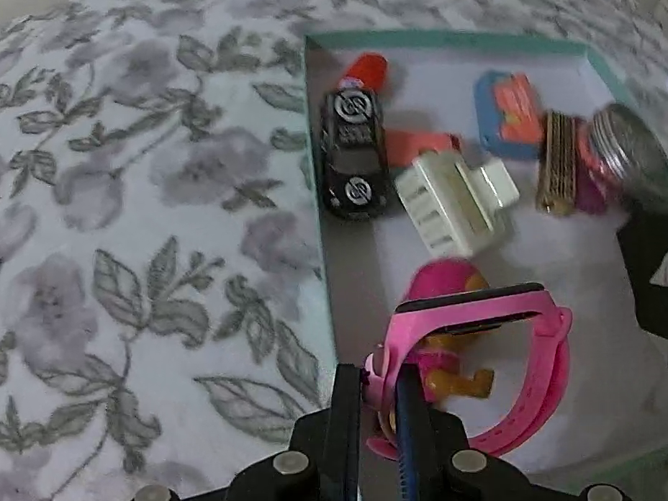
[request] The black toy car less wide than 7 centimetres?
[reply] Yes.
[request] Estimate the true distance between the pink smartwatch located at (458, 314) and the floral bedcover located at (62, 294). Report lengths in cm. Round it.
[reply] Around 21 centimetres.
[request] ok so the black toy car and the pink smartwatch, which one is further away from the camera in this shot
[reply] The black toy car.
